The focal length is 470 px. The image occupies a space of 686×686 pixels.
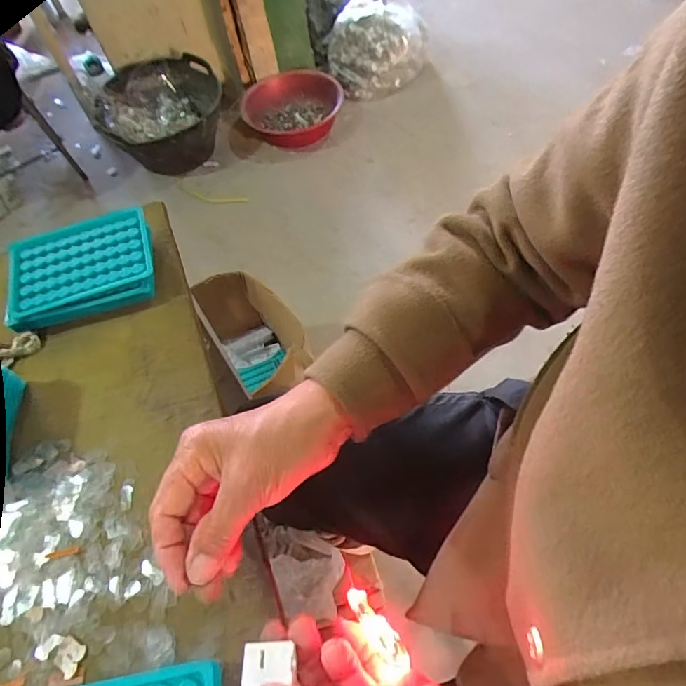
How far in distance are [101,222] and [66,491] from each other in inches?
9.92

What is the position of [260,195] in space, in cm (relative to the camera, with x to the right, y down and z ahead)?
(-27.1, -48.5, 154.1)

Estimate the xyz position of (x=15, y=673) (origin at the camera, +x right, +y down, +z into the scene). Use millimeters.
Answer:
(-201, 203, 288)

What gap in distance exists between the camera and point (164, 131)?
4.856 ft

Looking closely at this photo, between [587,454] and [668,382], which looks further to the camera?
[587,454]

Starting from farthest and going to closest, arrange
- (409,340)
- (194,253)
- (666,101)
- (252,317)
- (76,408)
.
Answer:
(194,253)
(252,317)
(76,408)
(409,340)
(666,101)

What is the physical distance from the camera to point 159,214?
496 mm

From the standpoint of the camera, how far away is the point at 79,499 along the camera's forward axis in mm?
345

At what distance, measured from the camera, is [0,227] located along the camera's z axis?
59.88 inches

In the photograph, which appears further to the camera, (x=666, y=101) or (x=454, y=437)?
(x=454, y=437)

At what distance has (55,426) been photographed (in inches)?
14.64

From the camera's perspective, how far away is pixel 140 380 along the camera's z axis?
39.5 cm

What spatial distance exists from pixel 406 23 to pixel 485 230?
168.6cm

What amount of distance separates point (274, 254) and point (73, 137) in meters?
1.171

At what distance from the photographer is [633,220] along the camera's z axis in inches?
7.09

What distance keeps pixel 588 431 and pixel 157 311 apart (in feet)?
1.192

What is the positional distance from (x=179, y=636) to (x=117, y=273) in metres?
0.299

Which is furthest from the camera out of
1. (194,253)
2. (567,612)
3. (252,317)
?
(194,253)

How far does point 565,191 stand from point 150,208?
403 millimetres

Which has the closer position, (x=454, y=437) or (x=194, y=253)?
(x=454, y=437)

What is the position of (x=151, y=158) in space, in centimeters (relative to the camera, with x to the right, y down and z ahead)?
(-61.4, -59.2, 150.7)

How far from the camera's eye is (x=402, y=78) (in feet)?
5.703

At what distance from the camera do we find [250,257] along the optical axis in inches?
54.31
